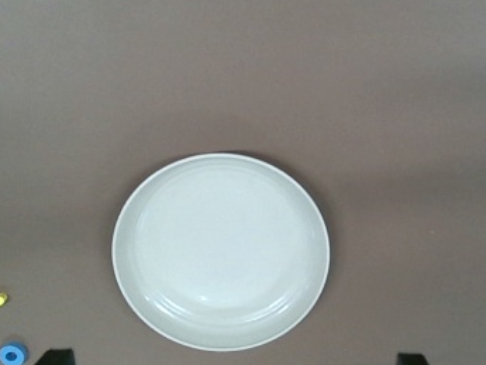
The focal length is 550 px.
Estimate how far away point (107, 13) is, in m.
0.454
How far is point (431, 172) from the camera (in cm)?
50.2
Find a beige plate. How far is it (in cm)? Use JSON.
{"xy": [221, 252], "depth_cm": 51.7}
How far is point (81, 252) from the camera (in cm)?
51.8
